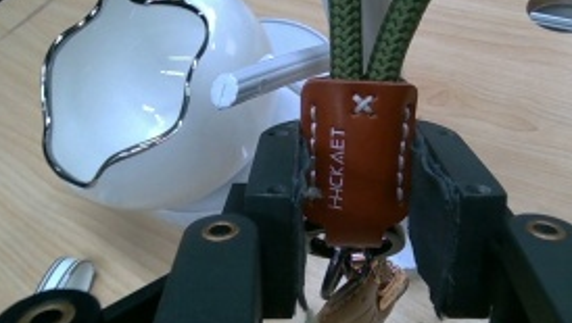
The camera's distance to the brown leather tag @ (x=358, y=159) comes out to 8.8 centimeters.
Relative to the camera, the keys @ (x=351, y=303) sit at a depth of 10.2 centimeters.
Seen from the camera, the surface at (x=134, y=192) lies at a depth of 21.8 centimeters.
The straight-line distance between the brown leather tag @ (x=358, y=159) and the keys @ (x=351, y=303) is 3.5 centimeters.
